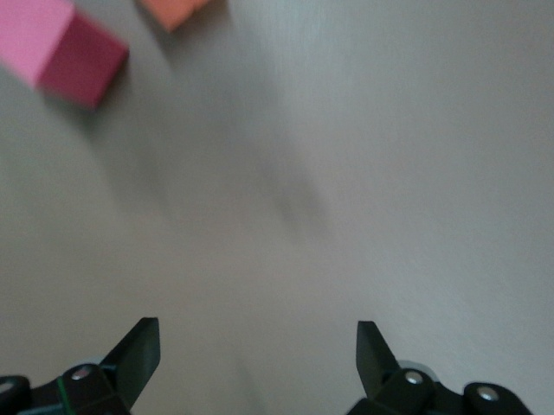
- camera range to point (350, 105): 25cm.
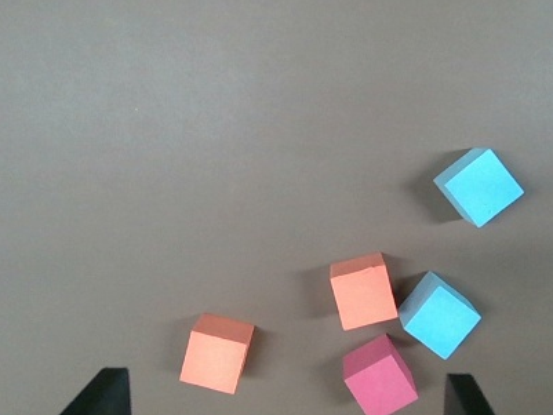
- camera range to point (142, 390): 66cm.
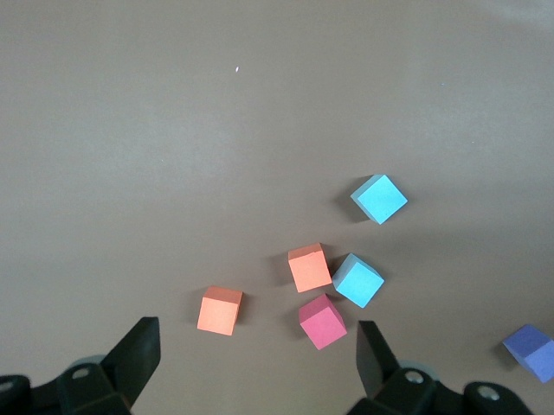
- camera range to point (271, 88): 58cm.
